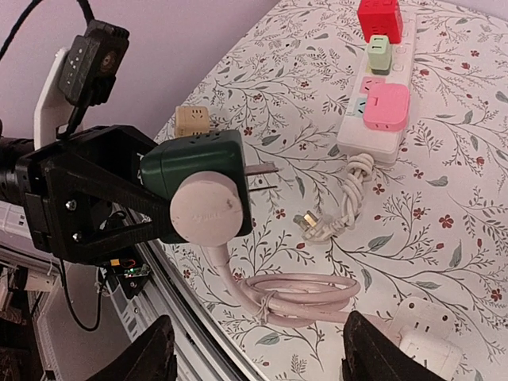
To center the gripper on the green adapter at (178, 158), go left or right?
left
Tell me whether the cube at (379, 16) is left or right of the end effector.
right
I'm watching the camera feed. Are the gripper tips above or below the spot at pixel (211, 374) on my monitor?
above
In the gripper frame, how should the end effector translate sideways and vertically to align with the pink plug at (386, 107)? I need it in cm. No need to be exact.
right 16 cm; up 6 cm
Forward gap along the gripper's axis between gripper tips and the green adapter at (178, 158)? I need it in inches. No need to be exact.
3 in
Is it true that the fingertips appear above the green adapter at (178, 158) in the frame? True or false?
false
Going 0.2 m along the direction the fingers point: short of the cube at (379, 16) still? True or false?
true
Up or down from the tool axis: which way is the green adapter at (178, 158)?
up
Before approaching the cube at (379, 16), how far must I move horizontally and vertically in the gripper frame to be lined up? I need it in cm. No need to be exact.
right 18 cm; up 19 cm
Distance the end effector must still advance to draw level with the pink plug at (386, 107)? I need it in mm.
242 mm
